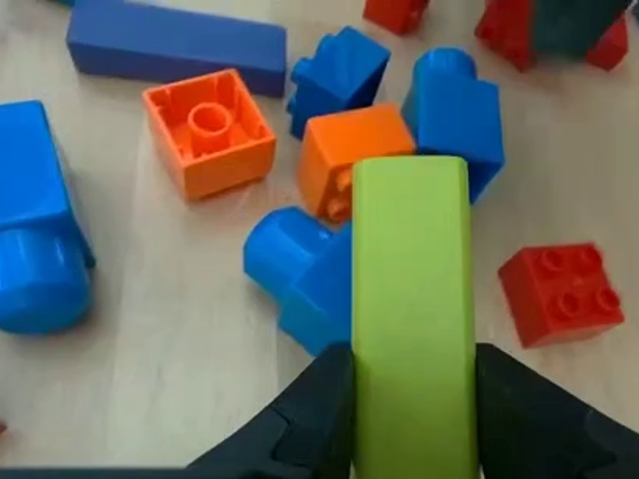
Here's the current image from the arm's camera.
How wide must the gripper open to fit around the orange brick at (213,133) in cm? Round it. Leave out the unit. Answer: 3
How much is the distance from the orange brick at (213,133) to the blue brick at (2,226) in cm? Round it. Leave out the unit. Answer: 7
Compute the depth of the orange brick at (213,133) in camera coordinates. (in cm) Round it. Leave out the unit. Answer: 16
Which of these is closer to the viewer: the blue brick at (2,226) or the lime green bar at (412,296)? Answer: lime green bar
